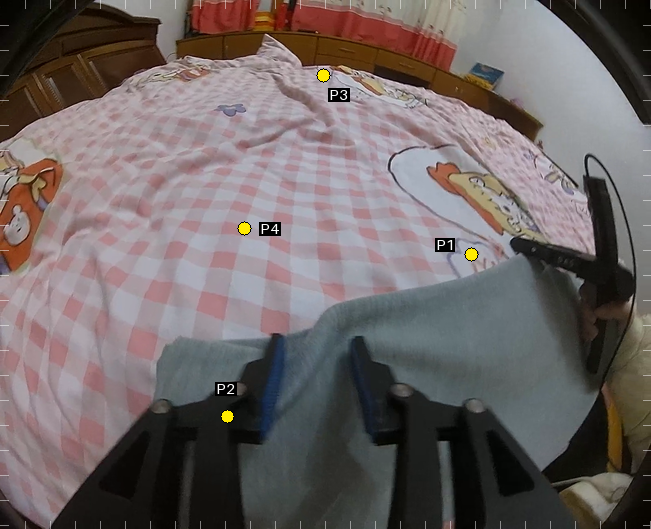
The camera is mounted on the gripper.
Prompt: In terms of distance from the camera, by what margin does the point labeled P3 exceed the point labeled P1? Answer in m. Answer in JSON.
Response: {"value_m": 0.372}

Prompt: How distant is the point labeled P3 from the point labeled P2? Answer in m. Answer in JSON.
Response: {"value_m": 0.837}

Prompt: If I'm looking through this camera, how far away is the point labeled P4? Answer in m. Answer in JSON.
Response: {"value_m": 0.182}

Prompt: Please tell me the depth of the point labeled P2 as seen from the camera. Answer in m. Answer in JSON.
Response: {"value_m": 0.064}

